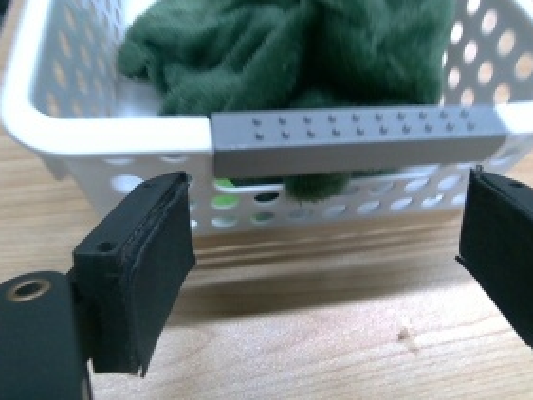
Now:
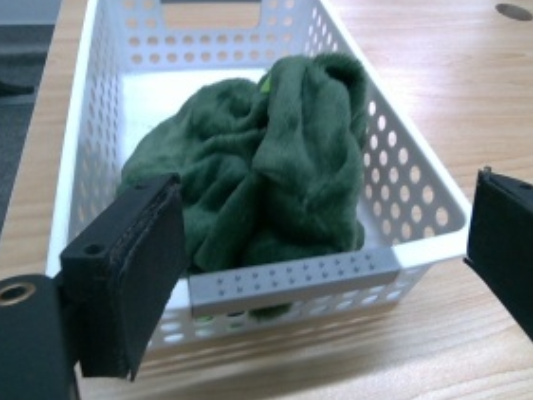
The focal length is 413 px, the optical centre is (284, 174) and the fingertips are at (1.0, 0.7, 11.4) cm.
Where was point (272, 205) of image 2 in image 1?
[326, 48]
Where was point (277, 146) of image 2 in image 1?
out of view
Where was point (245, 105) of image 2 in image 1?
out of view
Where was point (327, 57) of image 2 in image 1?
out of view
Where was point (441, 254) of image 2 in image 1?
out of view
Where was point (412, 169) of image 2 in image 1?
[502, 37]
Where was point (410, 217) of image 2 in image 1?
[493, 99]
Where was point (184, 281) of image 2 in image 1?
[208, 120]
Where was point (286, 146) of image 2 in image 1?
out of view
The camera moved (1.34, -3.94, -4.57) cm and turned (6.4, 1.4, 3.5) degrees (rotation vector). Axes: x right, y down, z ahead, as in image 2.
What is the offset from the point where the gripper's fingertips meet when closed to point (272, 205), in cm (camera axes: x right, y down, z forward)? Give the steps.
Match in image 1: (326, 48)
Lens distortion: small
Without the rotation = (326, 48) rotated by (-6.4, -1.4, -3.5) degrees = (309, 95)
Shift in y = 95 - 205 = -110 px
Pixels from centre = 95 - 174 = -79 px
Depth = (focal length * move down - pixels from centre * move ahead) / shift = (413 * (-3.94) - (-79) * (-4.57)) / (-110) = (-1627.22 - 361.03) / (-110) = -1988.25 / (-110) = 18.1 cm
Right of the camera = (x - centre x) * depth / focal length = (272 - 284) * 18.1 / 413 = -0.5 cm
Down from the camera = (y - centre y) * depth / focal length = (205 - 174) * 18.1 / 413 = 1.4 cm
From the fingertips = (right, down, depth) - fingertips = (-0.5, 1.4, 18.1) - (1.0, 0.7, 11.4) = (-1.5, 0.7, 6.7) cm
Between the fingers? no
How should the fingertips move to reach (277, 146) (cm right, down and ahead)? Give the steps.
Match in image 1: out of view, so can't triangulate
Depth by eye ≈ 18.1 cm
Right of the camera = (x - centre x) * depth / focal length = (277 - 284) * 18.1 / 413 = -0.3 cm
Down from the camera = (y - centre y) * depth / focal length = (146 - 174) * 18.1 / 413 = -1.2 cm
From the fingertips = (right, down, depth) - fingertips = (-0.3, -1.2, 18.1) - (1.0, 0.7, 11.4) = (-1.3, -1.9, 6.7) cm
Between the fingers? no
